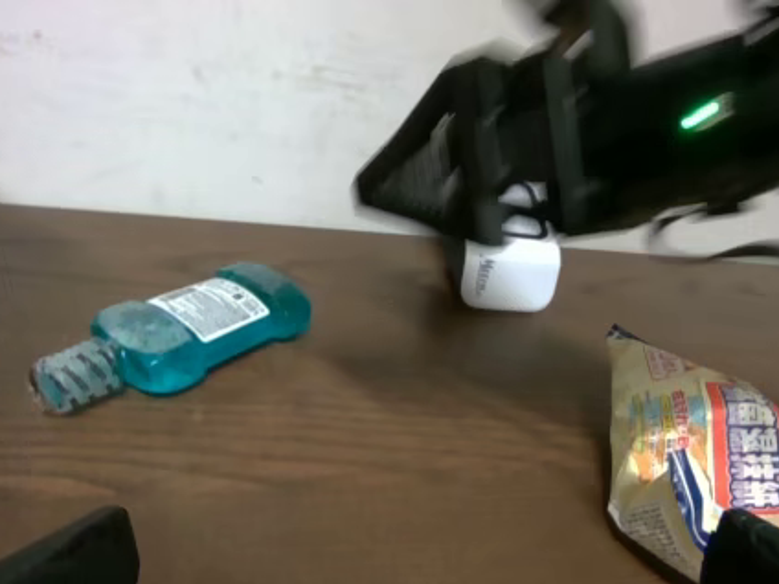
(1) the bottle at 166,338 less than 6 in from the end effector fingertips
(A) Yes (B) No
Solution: B
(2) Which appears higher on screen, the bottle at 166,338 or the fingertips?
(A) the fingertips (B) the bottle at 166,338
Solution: B
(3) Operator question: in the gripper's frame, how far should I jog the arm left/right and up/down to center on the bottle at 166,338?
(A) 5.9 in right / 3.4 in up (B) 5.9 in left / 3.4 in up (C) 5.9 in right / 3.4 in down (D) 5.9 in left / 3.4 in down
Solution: D
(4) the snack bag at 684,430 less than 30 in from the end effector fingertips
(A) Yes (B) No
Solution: A
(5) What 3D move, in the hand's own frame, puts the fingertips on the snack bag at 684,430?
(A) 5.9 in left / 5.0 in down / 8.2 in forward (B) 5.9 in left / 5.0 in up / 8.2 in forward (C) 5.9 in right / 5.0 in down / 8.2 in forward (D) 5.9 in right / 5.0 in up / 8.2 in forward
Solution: C
